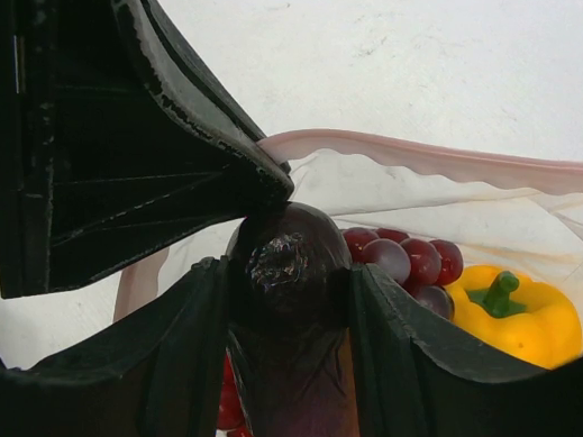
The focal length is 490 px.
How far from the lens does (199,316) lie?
0.355 ft

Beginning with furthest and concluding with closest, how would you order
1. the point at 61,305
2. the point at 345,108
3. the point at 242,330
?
the point at 345,108 > the point at 61,305 > the point at 242,330

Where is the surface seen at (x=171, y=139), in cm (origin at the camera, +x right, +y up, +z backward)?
(-2.8, 1.8, -11.2)

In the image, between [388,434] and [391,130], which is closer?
[388,434]

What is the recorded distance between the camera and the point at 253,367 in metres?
0.147

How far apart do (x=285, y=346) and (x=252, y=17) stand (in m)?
0.413

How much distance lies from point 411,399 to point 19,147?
7.4 centimetres

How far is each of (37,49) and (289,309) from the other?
9.3 centimetres

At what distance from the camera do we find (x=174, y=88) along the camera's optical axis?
93 millimetres

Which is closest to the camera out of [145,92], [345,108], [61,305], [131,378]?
[131,378]

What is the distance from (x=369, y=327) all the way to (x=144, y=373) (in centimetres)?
6.2

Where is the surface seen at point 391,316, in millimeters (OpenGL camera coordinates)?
(20, -19, -98)

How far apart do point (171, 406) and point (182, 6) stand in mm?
477

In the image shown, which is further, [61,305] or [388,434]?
[61,305]

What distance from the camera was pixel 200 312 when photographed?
4.33 inches

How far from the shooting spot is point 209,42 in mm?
472

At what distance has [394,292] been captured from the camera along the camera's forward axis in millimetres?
113

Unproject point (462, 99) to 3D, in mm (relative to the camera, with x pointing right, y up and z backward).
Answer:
(157, 109, -442)

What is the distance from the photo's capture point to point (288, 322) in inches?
5.44

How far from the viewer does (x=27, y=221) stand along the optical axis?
0.096 meters

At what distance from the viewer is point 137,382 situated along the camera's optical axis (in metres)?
0.069

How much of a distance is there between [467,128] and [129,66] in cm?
40.0

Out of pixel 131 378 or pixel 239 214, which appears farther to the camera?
pixel 239 214
